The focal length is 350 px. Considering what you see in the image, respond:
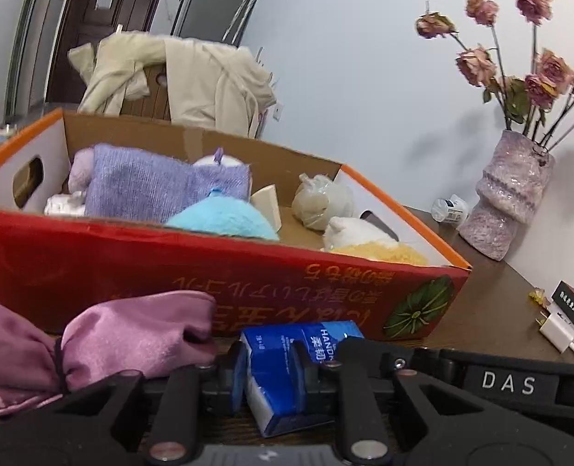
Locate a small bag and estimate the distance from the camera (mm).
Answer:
[320, 200], 355 mm

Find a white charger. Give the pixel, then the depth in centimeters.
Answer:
[557,333], 34.8 centimeters

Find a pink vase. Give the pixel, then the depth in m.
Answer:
(507,203), 0.541 m

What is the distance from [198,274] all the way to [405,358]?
0.333 ft

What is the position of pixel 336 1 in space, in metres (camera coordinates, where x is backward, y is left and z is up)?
(-1.339, -0.240, 1.094)

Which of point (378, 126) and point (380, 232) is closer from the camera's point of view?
point (380, 232)

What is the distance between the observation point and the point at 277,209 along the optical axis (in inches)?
13.83

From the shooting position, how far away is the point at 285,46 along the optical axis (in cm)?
177.0

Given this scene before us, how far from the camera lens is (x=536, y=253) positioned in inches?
22.62

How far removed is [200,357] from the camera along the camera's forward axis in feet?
0.414

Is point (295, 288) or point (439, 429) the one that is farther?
point (295, 288)

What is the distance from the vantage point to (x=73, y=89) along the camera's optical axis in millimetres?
3447

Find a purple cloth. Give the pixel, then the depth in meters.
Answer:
[161, 184], 0.244 meters

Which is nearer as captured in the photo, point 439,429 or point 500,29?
point 439,429

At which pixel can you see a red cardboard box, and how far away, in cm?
(133, 276), 14.3 cm

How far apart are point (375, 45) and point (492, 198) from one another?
0.817m

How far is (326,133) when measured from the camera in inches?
52.28

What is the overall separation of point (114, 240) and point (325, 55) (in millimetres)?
1518

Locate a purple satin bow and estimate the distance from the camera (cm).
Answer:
(59,350), 10.1 cm

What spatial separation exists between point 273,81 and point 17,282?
195.5 centimetres

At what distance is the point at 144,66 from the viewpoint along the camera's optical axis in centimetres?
80.9

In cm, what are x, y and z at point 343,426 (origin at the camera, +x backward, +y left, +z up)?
(-6.4, -1.2, -4.1)

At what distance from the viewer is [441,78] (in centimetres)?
83.4
